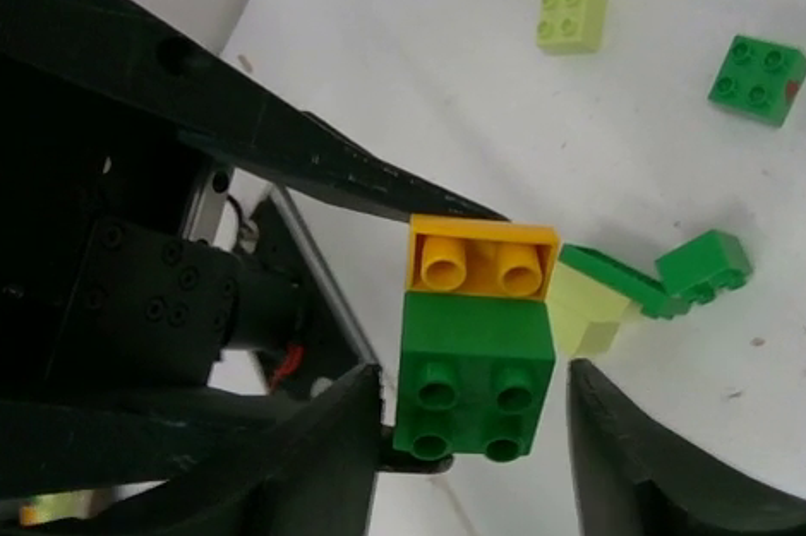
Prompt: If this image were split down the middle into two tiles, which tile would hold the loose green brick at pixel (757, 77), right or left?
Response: Right.

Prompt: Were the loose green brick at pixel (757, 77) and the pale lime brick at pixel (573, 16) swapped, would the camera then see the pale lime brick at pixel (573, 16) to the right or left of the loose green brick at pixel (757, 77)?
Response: Right.

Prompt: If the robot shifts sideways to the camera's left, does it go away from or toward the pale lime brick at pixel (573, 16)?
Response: Away from.

